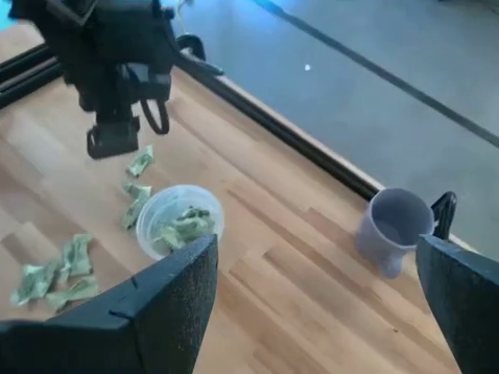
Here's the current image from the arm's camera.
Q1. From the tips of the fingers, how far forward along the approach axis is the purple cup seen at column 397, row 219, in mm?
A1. Approximately 349 mm.

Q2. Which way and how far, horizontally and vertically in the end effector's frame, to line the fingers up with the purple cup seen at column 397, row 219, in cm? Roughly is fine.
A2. 14 cm right, 16 cm down.

